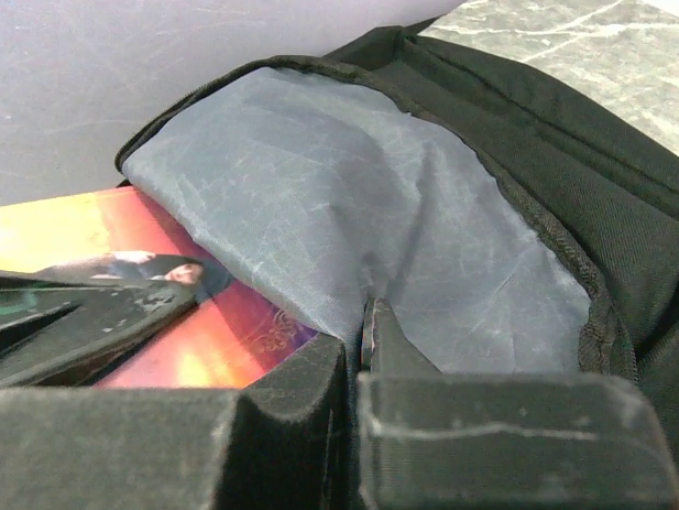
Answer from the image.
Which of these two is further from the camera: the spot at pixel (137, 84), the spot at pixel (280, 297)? spot at pixel (137, 84)
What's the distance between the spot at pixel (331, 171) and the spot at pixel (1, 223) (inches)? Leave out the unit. 5.2
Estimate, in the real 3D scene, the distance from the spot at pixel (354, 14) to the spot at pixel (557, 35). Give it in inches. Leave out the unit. 7.2
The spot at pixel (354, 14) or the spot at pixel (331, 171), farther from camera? spot at pixel (354, 14)
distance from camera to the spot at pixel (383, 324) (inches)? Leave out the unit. 4.5
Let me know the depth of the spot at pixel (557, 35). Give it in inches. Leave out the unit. 15.7
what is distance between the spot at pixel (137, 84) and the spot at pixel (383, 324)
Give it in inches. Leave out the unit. 13.8
